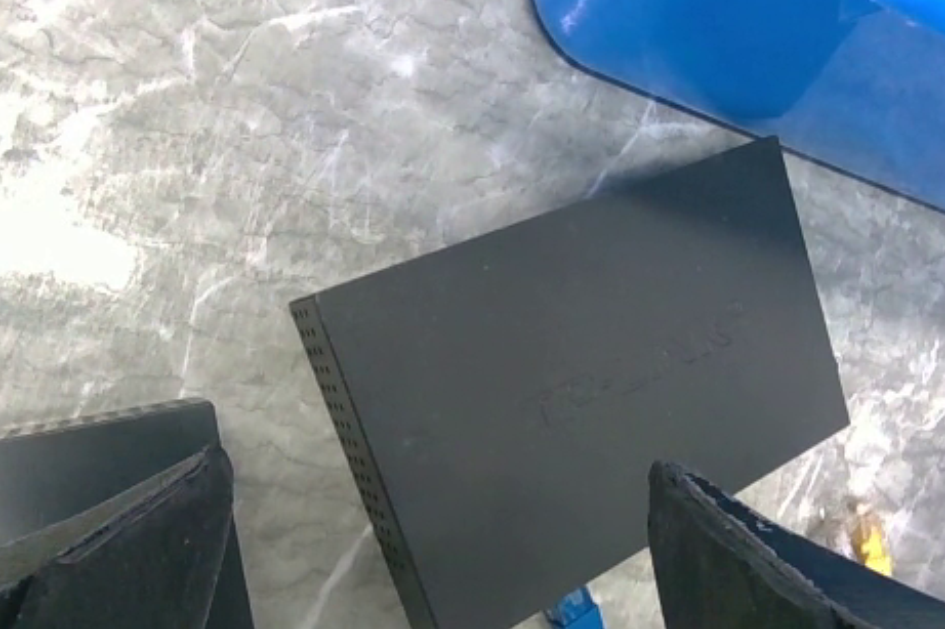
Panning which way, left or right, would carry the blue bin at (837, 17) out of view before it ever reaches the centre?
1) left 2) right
1) left
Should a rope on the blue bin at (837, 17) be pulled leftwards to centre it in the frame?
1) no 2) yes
2) yes
